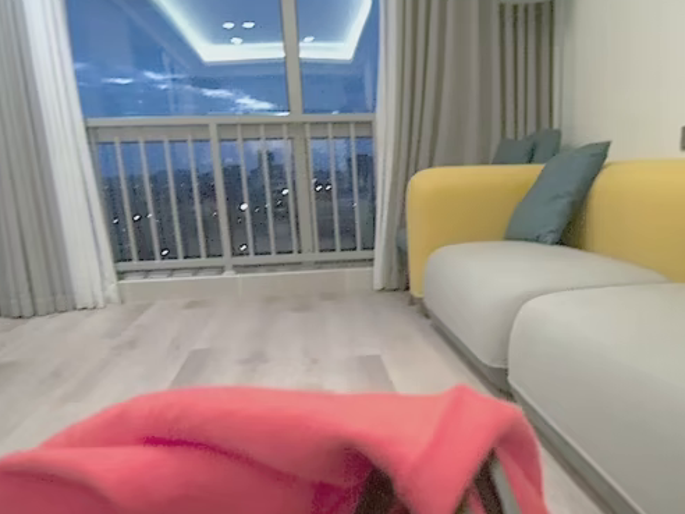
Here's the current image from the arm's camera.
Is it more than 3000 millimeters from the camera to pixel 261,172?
Yes
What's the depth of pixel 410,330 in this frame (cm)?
The distance from the camera to pixel 410,330 is 302.4 centimeters.
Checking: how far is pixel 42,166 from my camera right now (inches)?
The distance between the lens and pixel 42,166 is 151.9 inches.
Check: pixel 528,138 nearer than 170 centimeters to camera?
No
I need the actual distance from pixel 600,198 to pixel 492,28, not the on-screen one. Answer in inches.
Pixel 600,198 and pixel 492,28 sit about 75.1 inches from each other.
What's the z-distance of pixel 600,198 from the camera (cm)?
The depth of pixel 600,198 is 263.7 centimeters.
